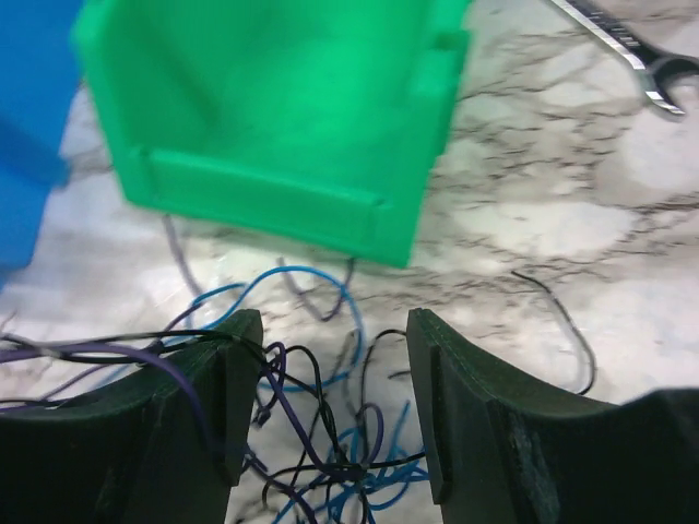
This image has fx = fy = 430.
[INFO] the blue bin at <37, 64> L/R of the gripper: left
[INFO] lateral correction for the silver wrench: right
[INFO] left/right shift for the green bin at <282, 117>: 2.7 cm to the left
[INFO] the silver wrench ahead of fingertips along the gripper's axis: 11.0 cm
